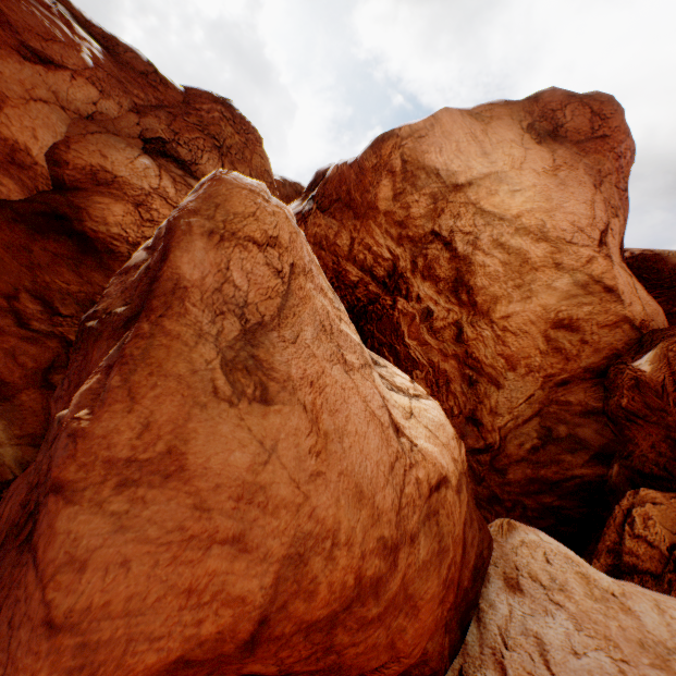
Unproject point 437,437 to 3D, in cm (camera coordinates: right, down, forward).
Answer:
(211, 210, 742)

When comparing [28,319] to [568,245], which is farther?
[568,245]

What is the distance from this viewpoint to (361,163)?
1793 cm

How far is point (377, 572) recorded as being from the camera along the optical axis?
4.56 metres

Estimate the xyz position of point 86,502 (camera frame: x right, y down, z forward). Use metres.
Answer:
(-2.28, 1.49, 3.16)

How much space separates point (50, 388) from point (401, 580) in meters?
12.3

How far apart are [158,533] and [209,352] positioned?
6.65 ft

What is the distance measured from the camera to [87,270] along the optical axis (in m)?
12.6

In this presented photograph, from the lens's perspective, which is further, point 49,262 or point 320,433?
point 49,262

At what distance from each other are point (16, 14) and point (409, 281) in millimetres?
20052

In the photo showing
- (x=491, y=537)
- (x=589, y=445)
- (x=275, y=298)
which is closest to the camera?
(x=275, y=298)

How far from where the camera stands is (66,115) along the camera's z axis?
14623 millimetres

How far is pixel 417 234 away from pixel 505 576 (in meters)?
14.5

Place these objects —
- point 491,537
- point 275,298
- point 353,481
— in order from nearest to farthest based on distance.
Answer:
point 353,481 → point 275,298 → point 491,537

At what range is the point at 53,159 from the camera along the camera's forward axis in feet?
42.7

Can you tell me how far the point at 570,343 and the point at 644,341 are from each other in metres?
3.29

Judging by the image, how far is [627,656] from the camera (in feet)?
18.1

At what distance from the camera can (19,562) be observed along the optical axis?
3.23 m

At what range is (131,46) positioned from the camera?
67.5 ft

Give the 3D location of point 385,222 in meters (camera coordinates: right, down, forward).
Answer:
(2.49, -6.04, 18.19)

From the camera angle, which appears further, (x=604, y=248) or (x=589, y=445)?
(x=604, y=248)

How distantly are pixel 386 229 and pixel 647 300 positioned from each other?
42.8 feet

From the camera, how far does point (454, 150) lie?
53.4 ft
